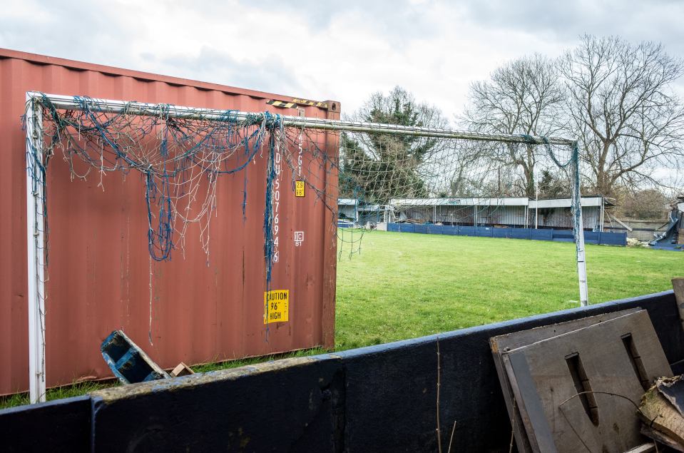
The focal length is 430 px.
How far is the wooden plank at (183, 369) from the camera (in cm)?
334.2
